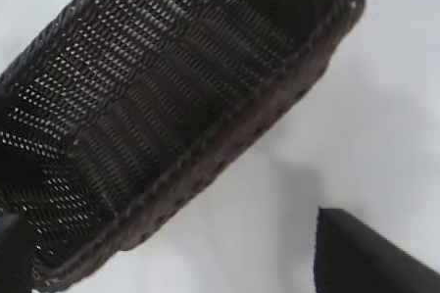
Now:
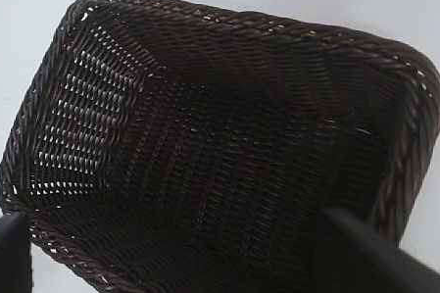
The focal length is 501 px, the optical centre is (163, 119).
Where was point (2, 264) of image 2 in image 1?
on the gripper
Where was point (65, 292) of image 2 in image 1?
out of view
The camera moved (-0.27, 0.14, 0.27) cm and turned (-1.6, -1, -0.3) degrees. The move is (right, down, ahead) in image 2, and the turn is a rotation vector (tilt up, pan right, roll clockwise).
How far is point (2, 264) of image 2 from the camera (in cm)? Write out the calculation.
Same point in image 1: it moves with the camera, so can't triangulate
Estimated depth ≈ 10.2 cm
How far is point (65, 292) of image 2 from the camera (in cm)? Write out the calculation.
Same point in image 1: out of view, so can't triangulate
Estimated depth ≈ 43.4 cm
